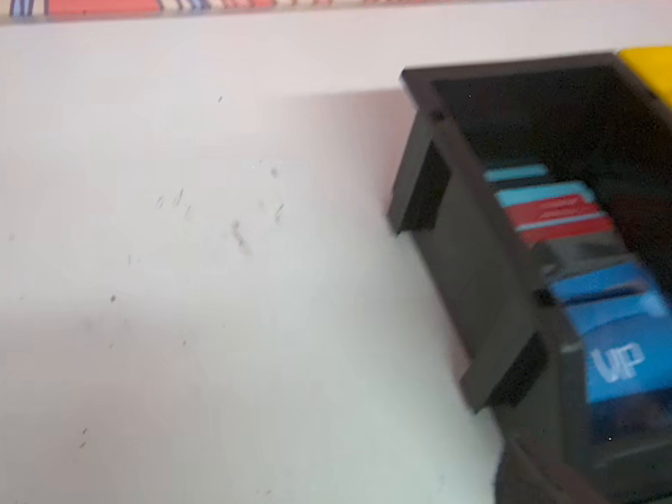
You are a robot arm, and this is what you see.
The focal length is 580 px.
point <177, 265> z-depth ... 11.6 inches.
camera depth of point <556, 285> ... 11.9 inches.
depth difference (point <441, 96> farther than point <146, 403>) ... 1.6 inches.
